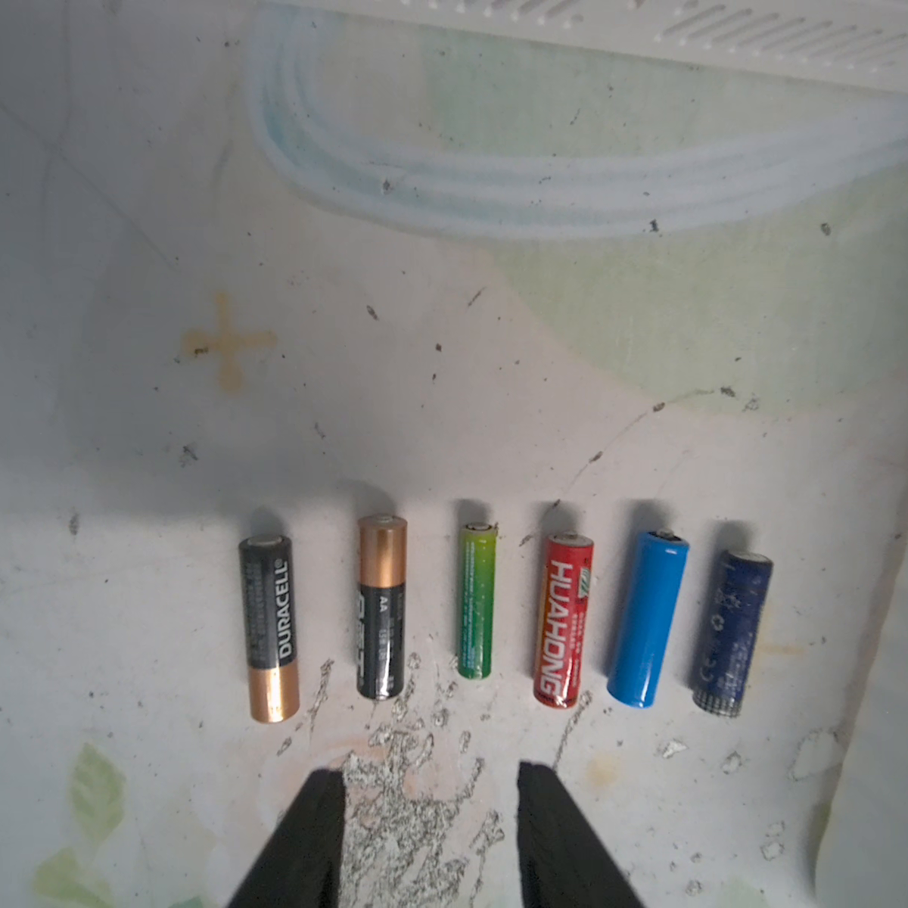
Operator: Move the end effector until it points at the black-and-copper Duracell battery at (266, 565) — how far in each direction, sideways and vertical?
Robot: 43 millimeters left, then 9 millimeters up.
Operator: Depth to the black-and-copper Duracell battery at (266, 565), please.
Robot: Around 134 millimeters.
